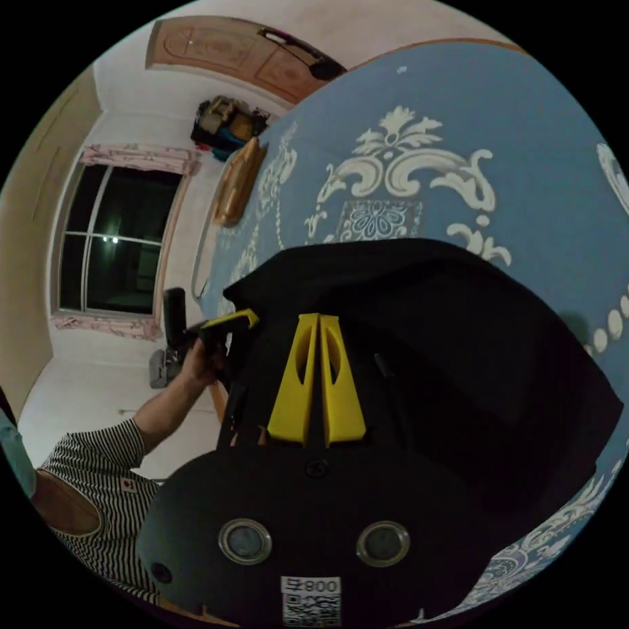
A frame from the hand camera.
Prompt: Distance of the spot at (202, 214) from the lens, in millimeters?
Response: 2394 mm

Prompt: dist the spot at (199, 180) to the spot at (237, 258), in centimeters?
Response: 283.7 cm

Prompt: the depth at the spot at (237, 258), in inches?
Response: 22.7 in

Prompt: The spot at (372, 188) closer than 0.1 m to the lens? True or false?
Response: False

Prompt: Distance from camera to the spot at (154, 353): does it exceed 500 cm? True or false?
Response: False

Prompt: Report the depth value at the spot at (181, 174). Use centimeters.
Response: 203.9 cm

